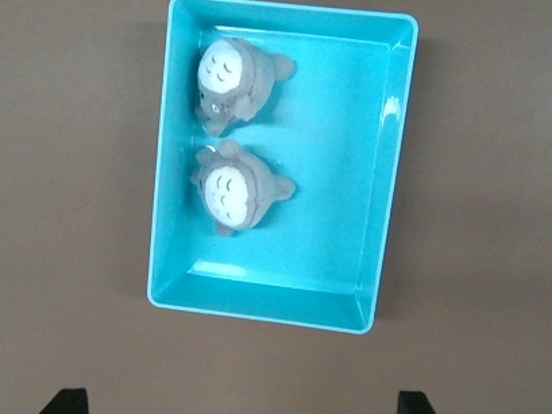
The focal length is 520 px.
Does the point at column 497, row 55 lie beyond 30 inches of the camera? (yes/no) No
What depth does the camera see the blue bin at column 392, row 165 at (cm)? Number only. 52.1
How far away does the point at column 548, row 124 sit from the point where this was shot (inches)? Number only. 23.4
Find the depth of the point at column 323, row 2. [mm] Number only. 595
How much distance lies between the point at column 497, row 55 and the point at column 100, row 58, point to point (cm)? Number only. 45.6
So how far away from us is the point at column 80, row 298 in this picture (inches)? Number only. 26.3
